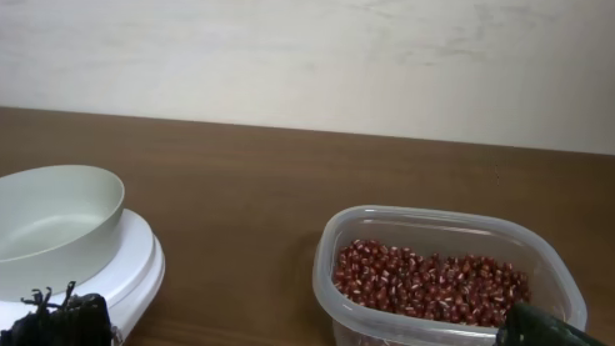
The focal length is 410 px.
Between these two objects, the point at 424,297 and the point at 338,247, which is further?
the point at 338,247

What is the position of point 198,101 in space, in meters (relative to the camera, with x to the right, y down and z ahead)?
(-0.172, -0.112, 0.639)

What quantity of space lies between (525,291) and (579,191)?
0.283m

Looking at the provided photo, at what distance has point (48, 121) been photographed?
0.637 meters

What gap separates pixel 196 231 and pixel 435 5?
0.412 m

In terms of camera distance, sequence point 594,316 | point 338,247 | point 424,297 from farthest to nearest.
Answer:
point 594,316
point 338,247
point 424,297

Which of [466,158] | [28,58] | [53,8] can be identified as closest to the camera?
[466,158]

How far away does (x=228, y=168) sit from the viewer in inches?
20.50

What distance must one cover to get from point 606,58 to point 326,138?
0.387m

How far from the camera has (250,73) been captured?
60.5 centimetres

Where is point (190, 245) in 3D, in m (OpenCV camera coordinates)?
(-0.111, 0.069, 0.387)

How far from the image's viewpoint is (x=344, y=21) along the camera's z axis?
554 millimetres

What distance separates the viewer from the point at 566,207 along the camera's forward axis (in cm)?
45.9

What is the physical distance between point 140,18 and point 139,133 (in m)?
0.168

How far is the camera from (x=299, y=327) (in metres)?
0.306

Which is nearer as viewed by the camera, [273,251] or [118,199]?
[118,199]

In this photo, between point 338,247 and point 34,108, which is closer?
point 338,247

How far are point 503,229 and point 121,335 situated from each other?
282mm

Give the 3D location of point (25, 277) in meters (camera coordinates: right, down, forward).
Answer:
(-0.176, 0.065, 0.252)

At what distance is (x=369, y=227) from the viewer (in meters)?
0.312

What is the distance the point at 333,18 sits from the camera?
55.3 centimetres

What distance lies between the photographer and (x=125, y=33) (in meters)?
0.605

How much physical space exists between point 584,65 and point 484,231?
380 mm
